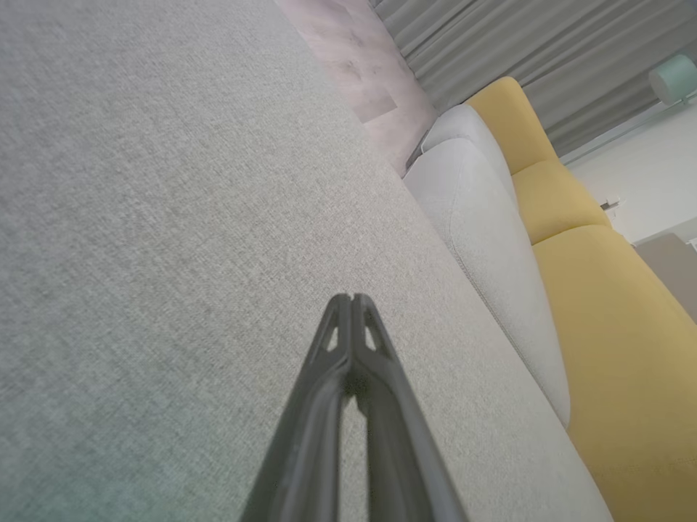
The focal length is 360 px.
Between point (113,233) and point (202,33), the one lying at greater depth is point (202,33).
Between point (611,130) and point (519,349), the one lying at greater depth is point (611,130).
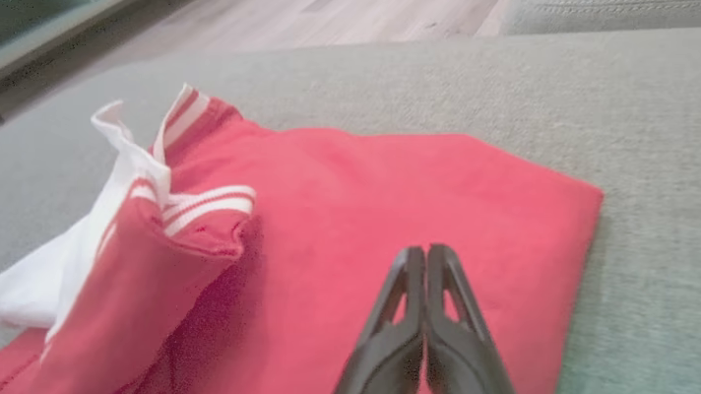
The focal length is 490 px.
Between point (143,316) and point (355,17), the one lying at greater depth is point (355,17).
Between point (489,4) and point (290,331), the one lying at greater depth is point (489,4).
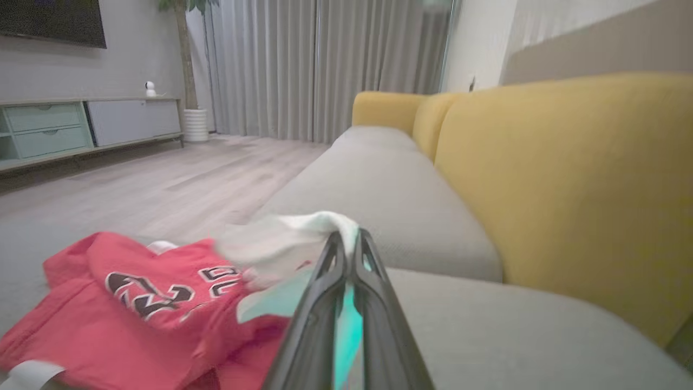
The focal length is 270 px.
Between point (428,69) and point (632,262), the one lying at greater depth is point (428,69).
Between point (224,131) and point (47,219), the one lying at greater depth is point (224,131).
